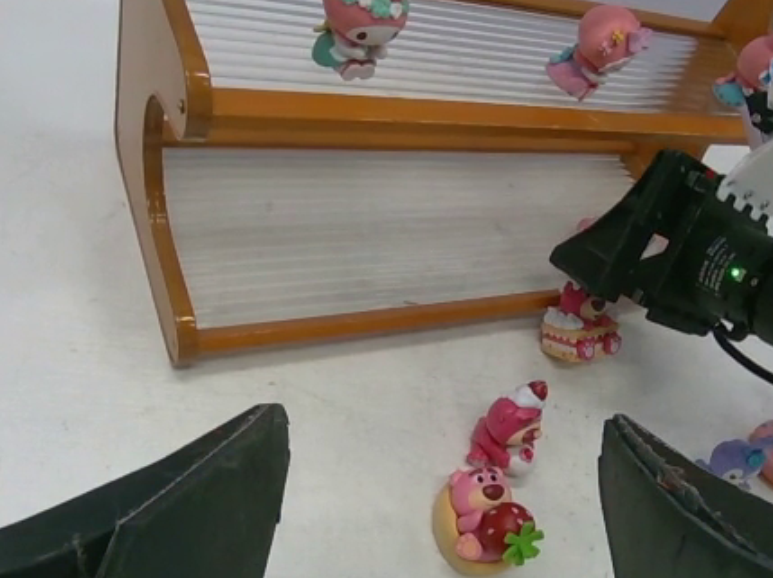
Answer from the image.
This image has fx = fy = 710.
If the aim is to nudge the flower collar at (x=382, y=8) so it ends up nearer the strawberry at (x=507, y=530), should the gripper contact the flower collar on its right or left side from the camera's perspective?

left

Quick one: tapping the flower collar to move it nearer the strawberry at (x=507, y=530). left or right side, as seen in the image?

left

